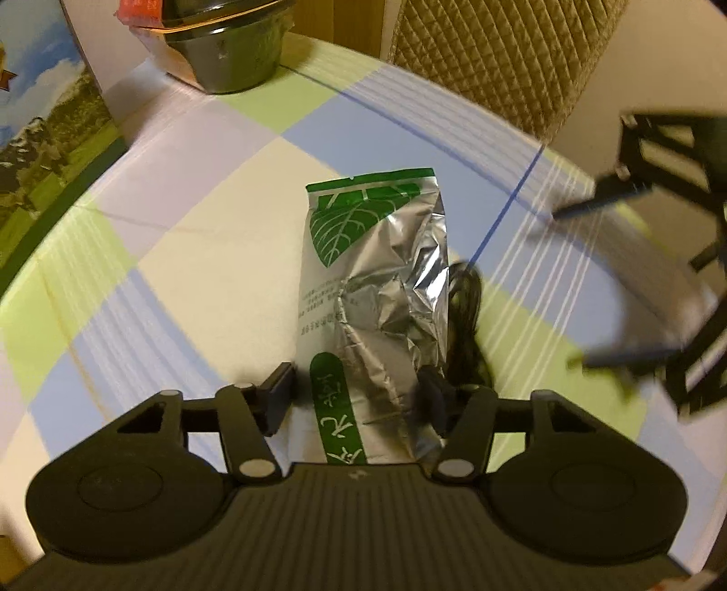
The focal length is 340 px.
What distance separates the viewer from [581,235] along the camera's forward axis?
21.7cm

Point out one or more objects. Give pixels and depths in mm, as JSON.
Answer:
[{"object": "foil pouch", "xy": [372, 291], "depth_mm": 125}, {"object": "checked table", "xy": [191, 254], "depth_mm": 195}]

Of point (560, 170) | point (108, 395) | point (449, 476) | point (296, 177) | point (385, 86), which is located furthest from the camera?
point (385, 86)

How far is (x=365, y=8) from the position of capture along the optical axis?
0.57 meters

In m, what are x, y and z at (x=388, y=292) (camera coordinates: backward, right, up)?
(-0.126, 0.011, -0.001)

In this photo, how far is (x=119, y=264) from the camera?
0.623 feet

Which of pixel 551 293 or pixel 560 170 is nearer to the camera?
pixel 551 293

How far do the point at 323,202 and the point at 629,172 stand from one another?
0.480 feet

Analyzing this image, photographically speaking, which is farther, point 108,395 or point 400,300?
point 108,395

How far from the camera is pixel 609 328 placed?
0.613ft

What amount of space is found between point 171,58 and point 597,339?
41.8cm

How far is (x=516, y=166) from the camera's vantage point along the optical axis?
0.24 meters

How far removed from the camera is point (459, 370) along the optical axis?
6.75 inches

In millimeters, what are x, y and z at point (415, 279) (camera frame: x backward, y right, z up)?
(-129, 22, 4)

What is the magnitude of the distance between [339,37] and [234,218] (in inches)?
24.70

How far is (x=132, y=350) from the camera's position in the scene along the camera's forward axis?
168 mm

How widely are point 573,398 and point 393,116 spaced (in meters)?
0.25

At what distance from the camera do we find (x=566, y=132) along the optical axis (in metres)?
0.62
